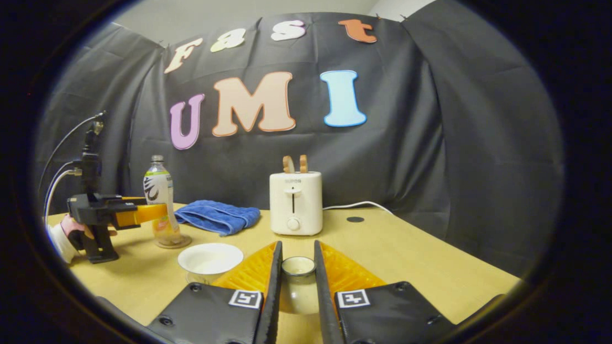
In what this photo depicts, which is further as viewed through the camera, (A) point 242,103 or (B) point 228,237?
(A) point 242,103

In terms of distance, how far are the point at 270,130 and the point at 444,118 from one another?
785 mm

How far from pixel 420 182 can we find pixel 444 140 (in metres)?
0.238

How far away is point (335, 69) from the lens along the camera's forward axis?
71.9cm

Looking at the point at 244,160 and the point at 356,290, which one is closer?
the point at 356,290

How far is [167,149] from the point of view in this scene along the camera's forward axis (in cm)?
81.6

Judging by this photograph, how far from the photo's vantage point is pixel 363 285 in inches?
2.89

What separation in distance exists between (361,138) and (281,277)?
0.677 metres

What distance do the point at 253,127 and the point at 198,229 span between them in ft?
1.804

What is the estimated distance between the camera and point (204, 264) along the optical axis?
0.557 ft

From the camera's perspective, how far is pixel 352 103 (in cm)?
71.0

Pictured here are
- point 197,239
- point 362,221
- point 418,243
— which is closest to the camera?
point 418,243

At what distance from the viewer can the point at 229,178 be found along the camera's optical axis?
30.94 inches

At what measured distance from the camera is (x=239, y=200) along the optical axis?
2.596 ft

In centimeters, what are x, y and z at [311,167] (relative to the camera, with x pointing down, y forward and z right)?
(-2.4, 74.5, 2.3)

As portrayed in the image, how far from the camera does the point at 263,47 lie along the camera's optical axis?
762mm

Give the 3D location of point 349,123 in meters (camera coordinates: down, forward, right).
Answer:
(-0.232, 0.716, 0.185)
